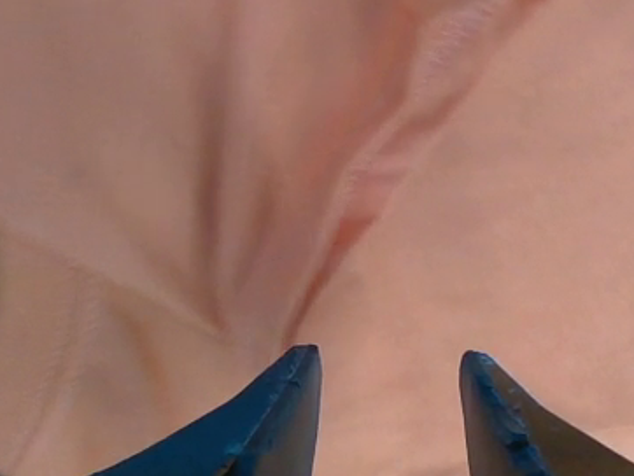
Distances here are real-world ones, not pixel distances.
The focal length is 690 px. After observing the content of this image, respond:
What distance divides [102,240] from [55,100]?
0.119 feet

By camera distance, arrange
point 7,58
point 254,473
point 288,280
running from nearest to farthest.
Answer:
point 254,473
point 7,58
point 288,280

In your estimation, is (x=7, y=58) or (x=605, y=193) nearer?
(x=7, y=58)

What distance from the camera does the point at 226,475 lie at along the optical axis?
3.07 inches

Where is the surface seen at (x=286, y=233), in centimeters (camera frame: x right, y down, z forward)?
(-0.8, -0.1, 19.6)

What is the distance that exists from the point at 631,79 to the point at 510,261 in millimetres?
68

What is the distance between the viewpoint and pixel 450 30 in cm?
19.3

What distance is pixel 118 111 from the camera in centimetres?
18.0

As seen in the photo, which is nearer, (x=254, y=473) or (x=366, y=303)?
(x=254, y=473)

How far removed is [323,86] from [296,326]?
6.9cm

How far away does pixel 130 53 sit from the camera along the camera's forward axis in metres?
0.178

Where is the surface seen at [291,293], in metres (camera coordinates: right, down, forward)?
(-0.007, 0.016, 0.200)

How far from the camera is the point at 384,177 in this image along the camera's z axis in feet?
0.650

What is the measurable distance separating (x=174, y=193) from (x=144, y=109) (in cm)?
2.3

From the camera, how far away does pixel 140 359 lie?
0.637 feet

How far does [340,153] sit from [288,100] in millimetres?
20

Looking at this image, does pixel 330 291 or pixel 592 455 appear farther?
pixel 330 291

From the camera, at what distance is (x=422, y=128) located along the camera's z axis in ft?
0.648

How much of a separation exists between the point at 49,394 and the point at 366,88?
11.9 cm

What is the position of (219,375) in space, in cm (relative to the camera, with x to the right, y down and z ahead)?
(-2.8, 4.0, 20.1)

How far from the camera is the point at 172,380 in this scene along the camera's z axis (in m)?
0.198

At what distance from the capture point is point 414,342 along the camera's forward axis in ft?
0.690

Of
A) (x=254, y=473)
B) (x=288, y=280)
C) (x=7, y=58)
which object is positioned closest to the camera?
(x=254, y=473)
